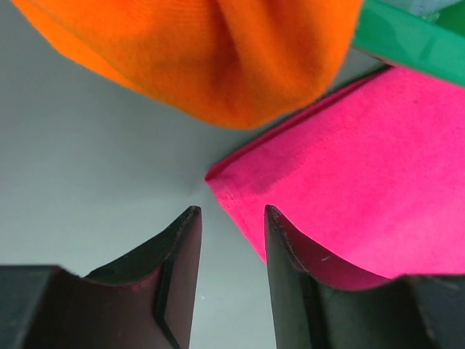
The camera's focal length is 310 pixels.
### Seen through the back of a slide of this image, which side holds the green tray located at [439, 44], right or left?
left

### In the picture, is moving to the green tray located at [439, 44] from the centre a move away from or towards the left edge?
away from

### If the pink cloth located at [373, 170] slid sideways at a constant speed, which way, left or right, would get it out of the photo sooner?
right

